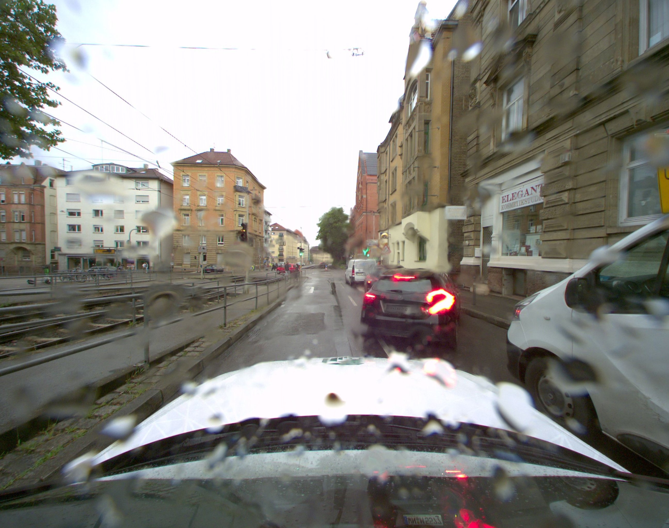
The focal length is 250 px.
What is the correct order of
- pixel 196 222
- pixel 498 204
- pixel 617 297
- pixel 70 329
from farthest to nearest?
pixel 196 222, pixel 498 204, pixel 70 329, pixel 617 297

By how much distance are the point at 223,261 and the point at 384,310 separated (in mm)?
47976

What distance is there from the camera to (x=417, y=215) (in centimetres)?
1626

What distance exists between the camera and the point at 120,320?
7.67 metres

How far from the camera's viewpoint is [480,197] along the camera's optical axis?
36.3 ft

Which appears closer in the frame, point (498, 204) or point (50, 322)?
point (50, 322)

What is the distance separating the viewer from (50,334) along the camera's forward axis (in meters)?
6.08

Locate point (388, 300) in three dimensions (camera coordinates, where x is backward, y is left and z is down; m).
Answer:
(-4.49, -0.89, 0.67)

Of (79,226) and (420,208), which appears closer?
(420,208)

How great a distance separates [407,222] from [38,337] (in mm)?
17909

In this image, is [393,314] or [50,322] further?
[50,322]

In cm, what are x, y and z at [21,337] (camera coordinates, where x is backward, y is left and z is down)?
(-563, 715, 167)

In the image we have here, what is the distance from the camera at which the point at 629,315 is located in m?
1.64

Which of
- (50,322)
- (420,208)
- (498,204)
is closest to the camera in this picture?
(50,322)

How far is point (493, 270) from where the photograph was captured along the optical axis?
980 centimetres

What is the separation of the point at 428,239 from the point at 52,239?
221 feet

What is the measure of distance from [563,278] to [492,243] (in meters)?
9.31

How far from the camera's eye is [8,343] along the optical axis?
538 cm

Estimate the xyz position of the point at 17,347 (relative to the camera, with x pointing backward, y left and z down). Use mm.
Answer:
(-5208, 6694, 1737)

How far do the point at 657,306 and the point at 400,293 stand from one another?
10.1 ft

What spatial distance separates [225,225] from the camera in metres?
46.4

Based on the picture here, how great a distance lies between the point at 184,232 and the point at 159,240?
17.1 feet

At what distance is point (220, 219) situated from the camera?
153 feet
